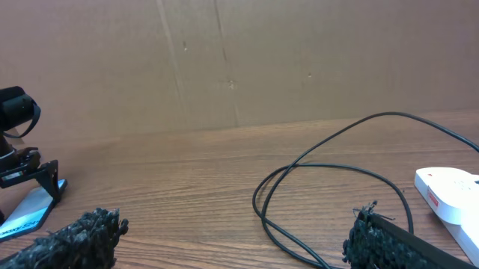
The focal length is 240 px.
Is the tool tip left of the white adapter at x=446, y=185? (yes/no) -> yes
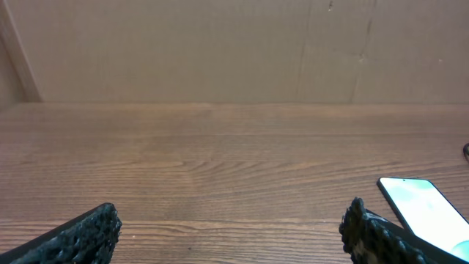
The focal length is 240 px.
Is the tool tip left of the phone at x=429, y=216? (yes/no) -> yes
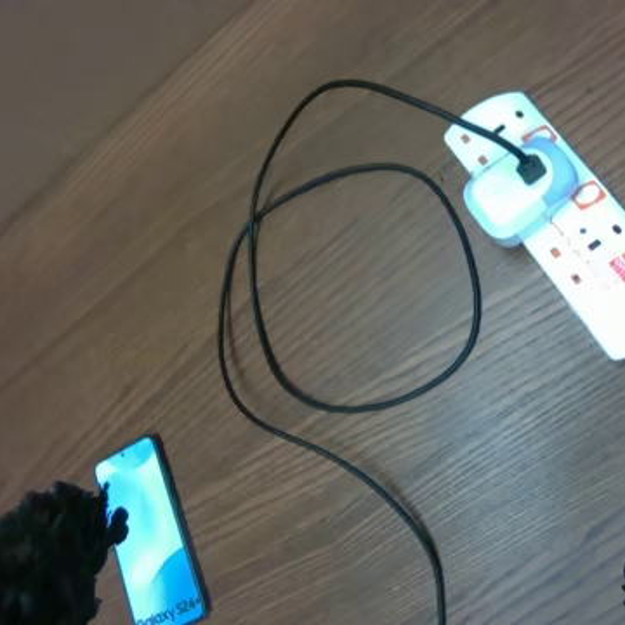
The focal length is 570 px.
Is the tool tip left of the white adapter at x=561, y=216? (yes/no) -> yes
